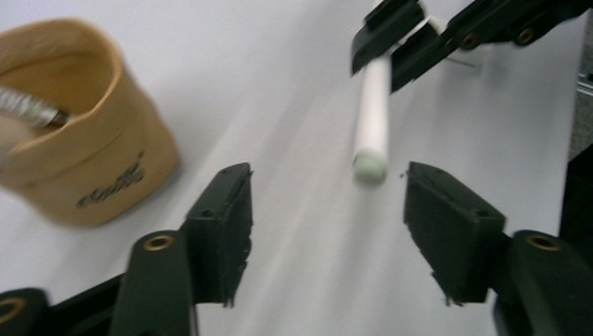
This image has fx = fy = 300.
(1) If you measured from the camera, would the tan cup at x=84, y=126 or the point at x=176, y=72 be closer? Reply in plain English.
Solution: The tan cup at x=84, y=126 is nearer the lens.
(2) Pick the nearer of the point at x=434, y=109 and the point at x=81, y=79. Reply in plain English.
Solution: I'd say the point at x=81, y=79.
(3) What's the distance to the point at x=382, y=111 from the camera position? Reply in plain English.
Solution: That's 125 millimeters.
